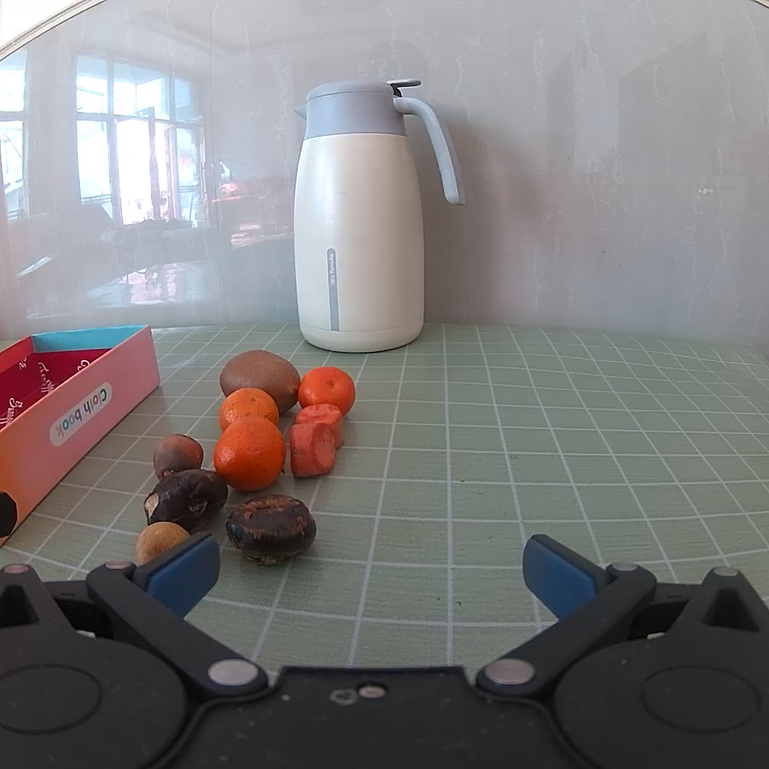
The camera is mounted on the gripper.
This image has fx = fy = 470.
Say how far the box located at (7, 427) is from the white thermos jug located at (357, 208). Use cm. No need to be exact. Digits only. 33
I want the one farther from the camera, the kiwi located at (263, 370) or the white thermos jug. white thermos jug
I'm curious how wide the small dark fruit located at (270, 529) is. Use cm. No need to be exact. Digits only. 4
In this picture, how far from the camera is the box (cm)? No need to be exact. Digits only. 21
